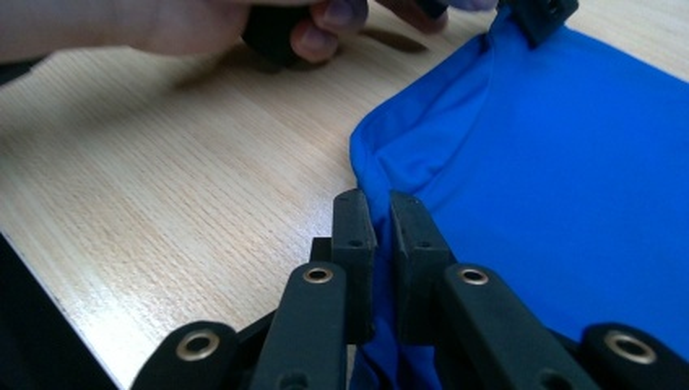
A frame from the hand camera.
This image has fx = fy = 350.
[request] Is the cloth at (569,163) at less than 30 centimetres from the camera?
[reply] Yes.
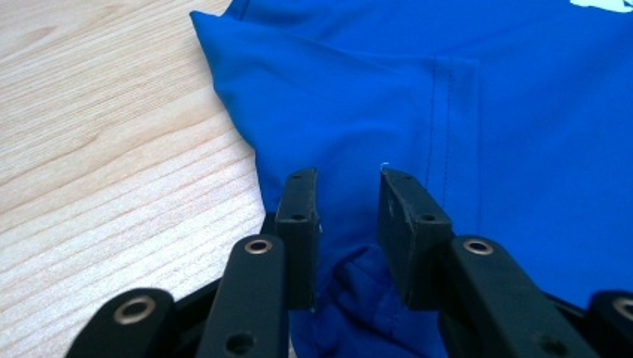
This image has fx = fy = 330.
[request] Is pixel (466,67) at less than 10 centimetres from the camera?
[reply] No.
